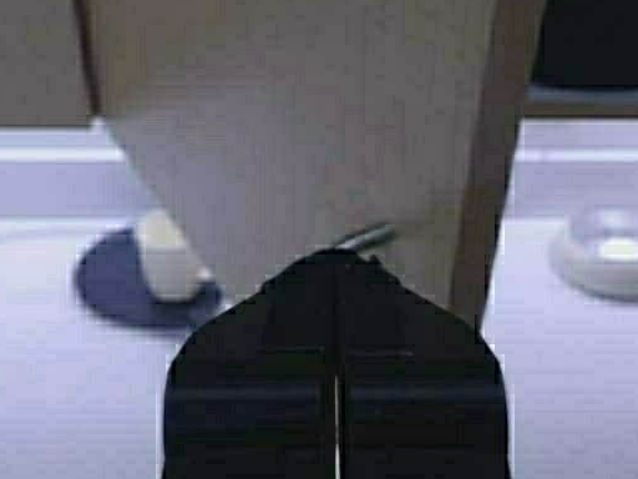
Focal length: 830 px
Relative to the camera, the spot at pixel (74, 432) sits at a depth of eighty-one centimetres.
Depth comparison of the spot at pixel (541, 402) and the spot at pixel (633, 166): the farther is the spot at pixel (633, 166).
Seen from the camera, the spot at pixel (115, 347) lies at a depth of ninety-one centimetres.
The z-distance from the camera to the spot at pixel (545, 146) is one hundred one centimetres.
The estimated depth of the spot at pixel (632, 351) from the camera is eighty-nine centimetres.
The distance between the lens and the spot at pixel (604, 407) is eighty-three centimetres.
